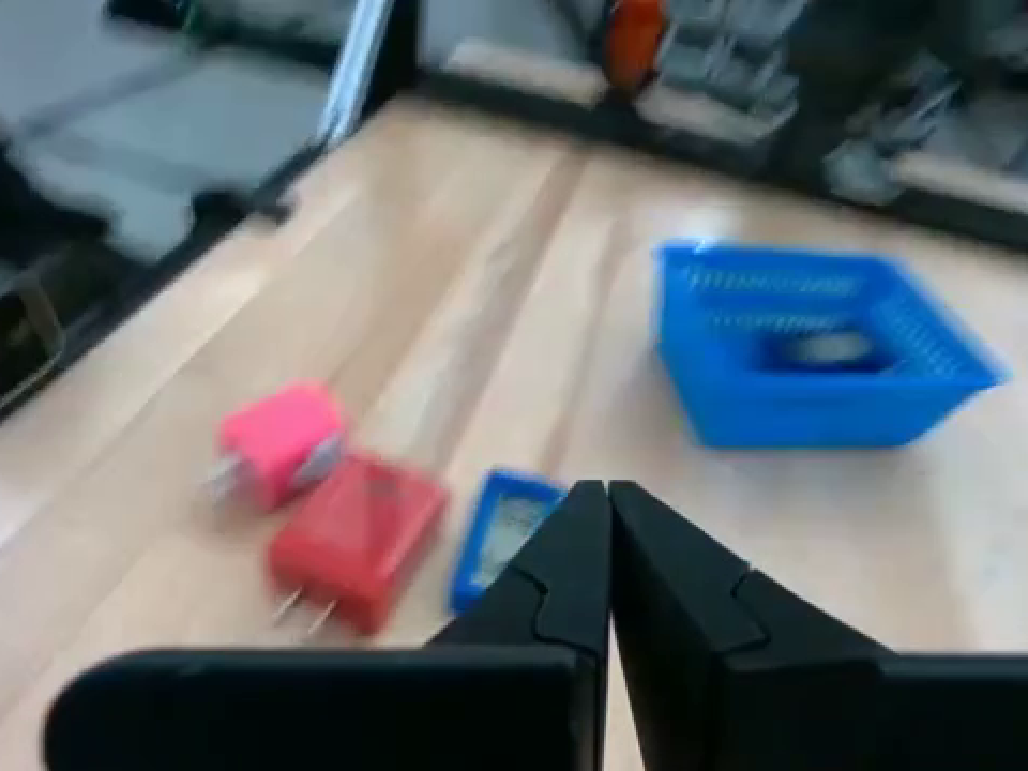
Side to side, the width of the red plug block at pixel <350, 547> is about 46 millimeters.
Relative to the camera, the red plug block at pixel <350, 547> sits at a depth of 243 millimeters.
The estimated depth of the blue basket at pixel <744, 296> from the camera is 398 millimeters.
